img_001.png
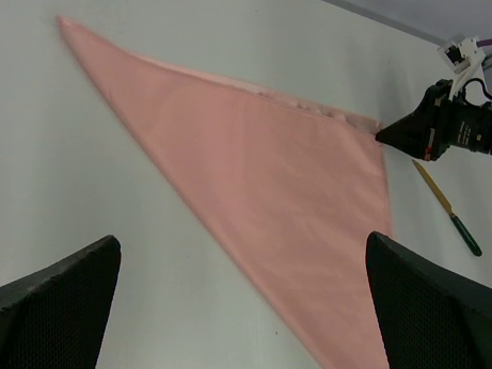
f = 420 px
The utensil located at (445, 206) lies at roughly 68 cm from the camera.
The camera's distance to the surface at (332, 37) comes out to 66 cm.
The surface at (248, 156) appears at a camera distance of 52 cm.
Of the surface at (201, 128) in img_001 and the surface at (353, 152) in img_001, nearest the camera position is the surface at (201, 128) in img_001.
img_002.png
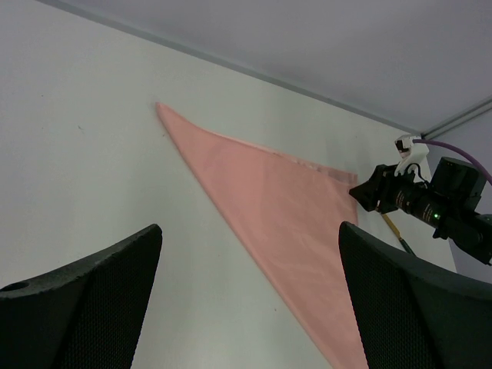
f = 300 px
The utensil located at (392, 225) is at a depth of 72 cm.
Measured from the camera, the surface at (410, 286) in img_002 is 8 cm away.
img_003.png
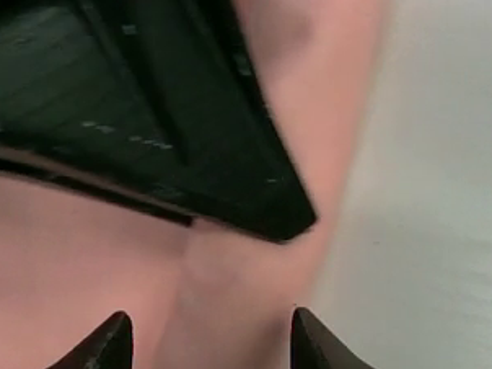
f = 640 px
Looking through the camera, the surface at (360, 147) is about 18 cm away.
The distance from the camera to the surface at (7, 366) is 20 cm.
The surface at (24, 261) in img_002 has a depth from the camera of 38 cm.
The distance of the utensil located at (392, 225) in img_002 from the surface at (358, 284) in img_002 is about 67 cm.
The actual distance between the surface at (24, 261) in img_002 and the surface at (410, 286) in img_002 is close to 46 cm.
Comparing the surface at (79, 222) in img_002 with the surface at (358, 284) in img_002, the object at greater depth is the surface at (79, 222) in img_002.
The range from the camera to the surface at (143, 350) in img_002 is 41 cm.
